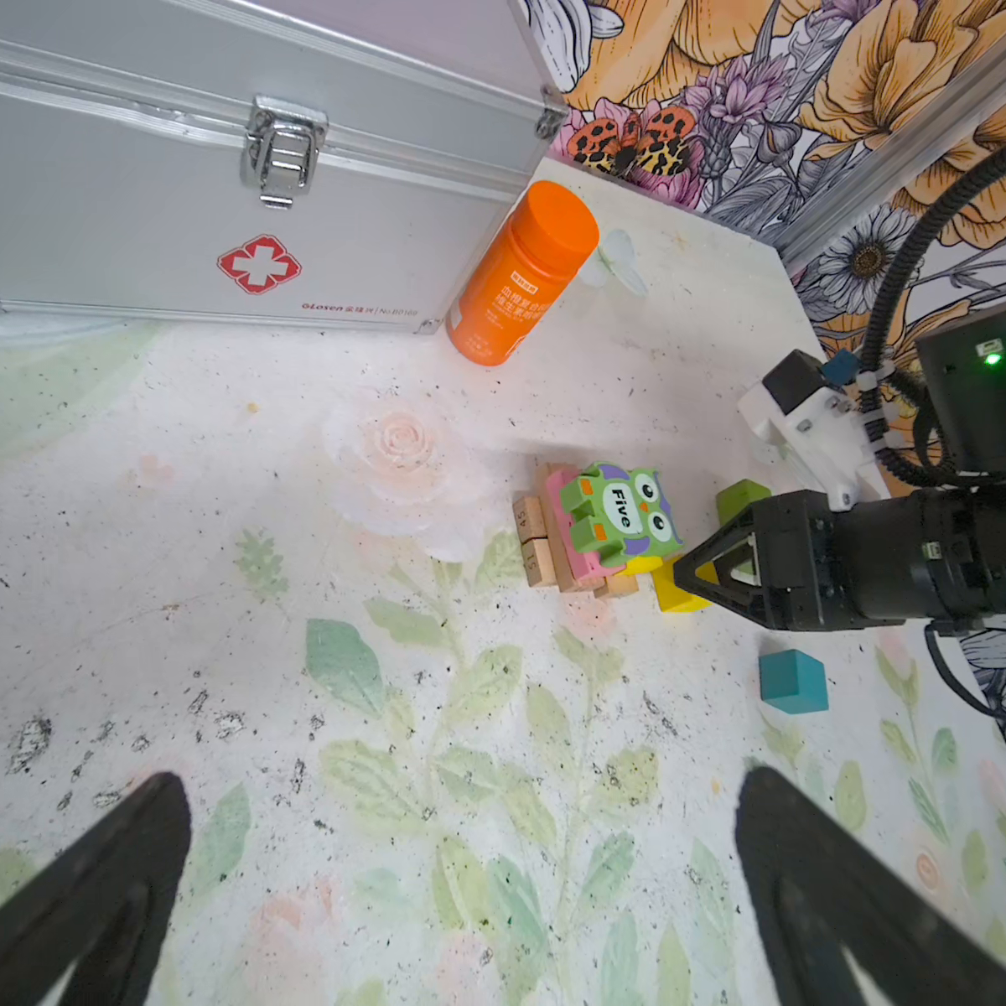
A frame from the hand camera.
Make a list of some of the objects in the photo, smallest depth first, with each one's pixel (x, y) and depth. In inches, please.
1. green owl toy: [623, 517], 12.5 in
2. orange bottle: [544, 242], 12.6 in
3. wooden block: [536, 553], 13.4 in
4. wooden block: [531, 524], 13.7 in
5. teal cube: [792, 681], 15.1 in

